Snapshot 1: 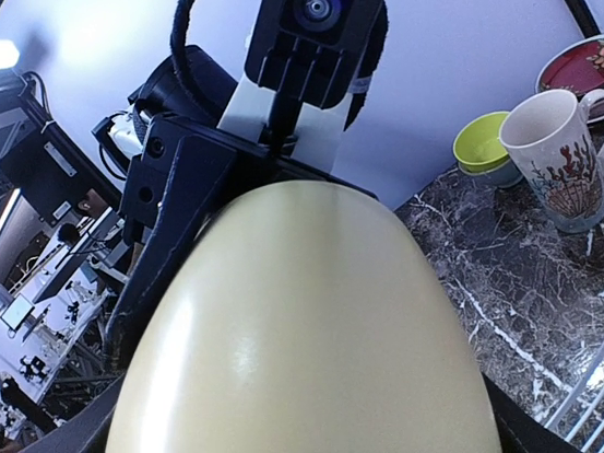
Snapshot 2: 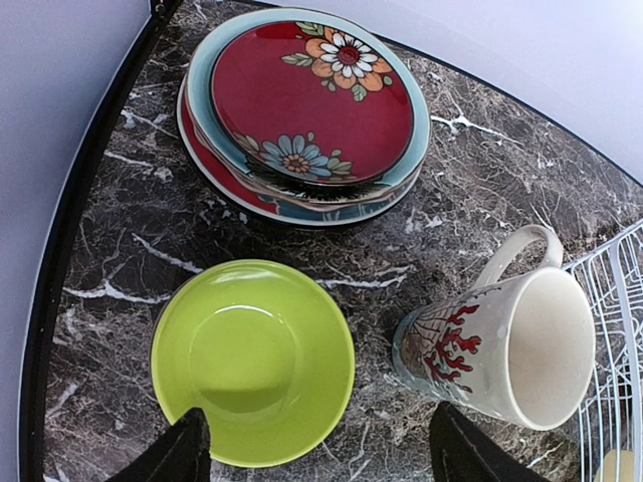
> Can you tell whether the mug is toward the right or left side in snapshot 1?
Right.
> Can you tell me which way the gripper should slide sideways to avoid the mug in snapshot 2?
Left.
